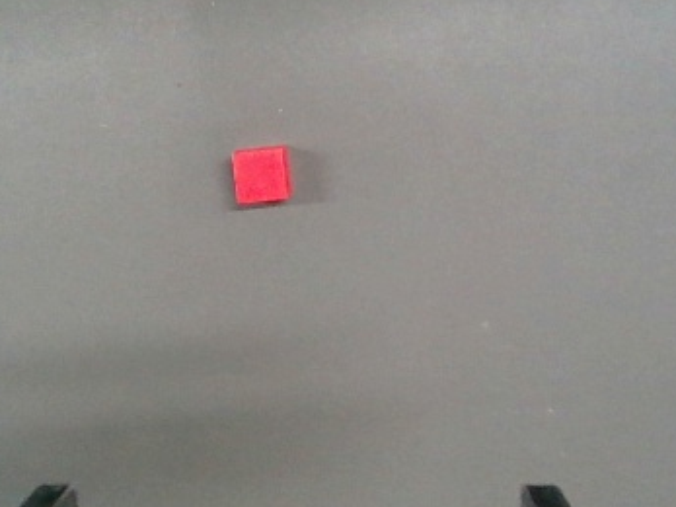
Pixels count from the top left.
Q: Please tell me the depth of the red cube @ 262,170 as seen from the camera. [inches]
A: About 21.3 in.
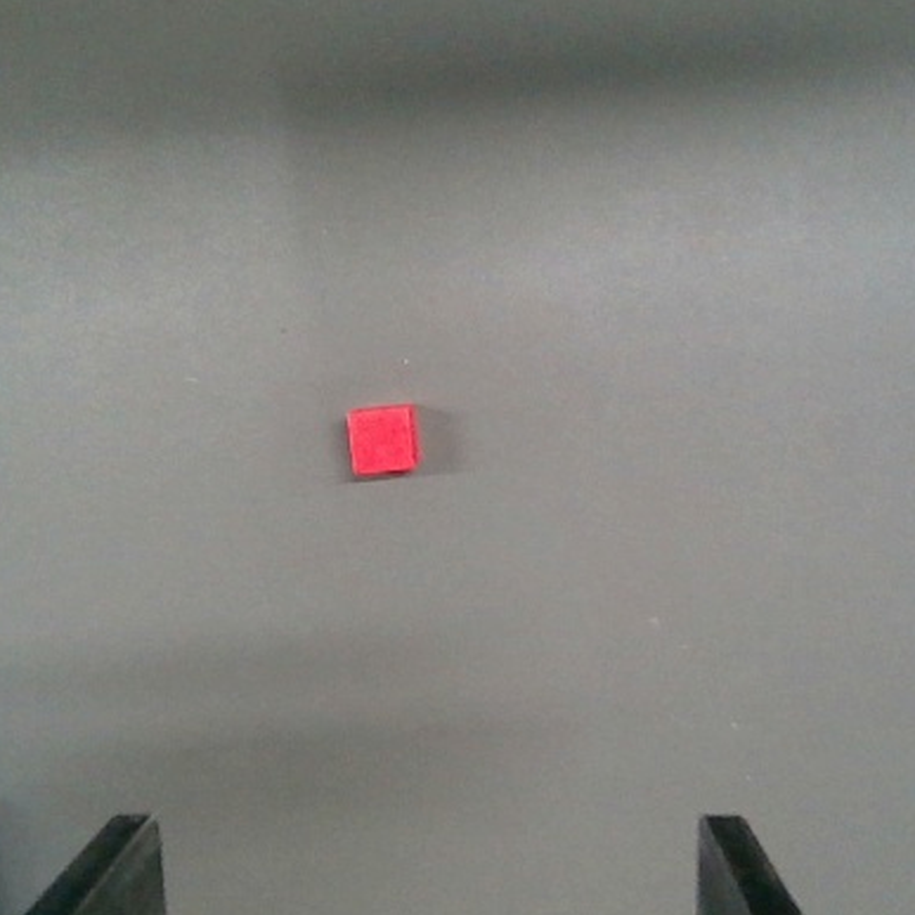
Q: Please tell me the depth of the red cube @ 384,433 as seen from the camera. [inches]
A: About 21.3 in.
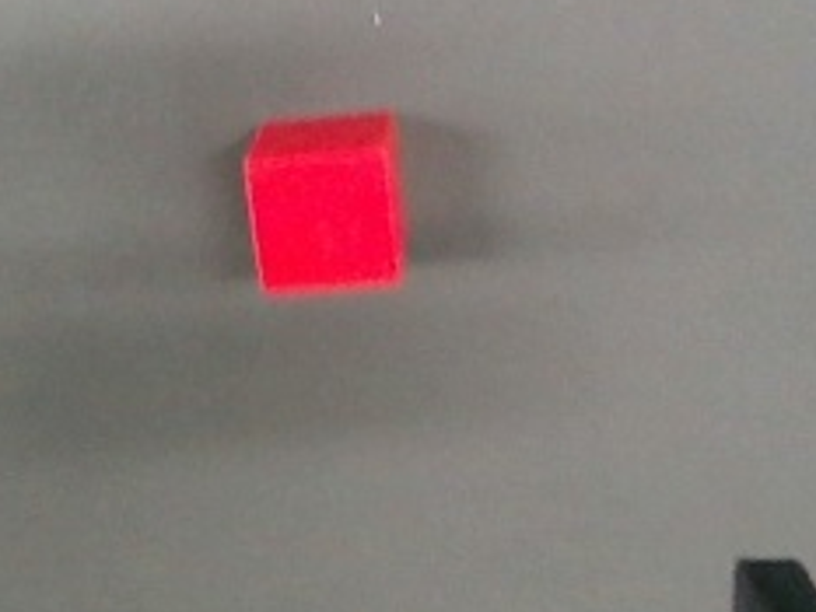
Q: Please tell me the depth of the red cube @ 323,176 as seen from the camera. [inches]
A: About 13.2 in.
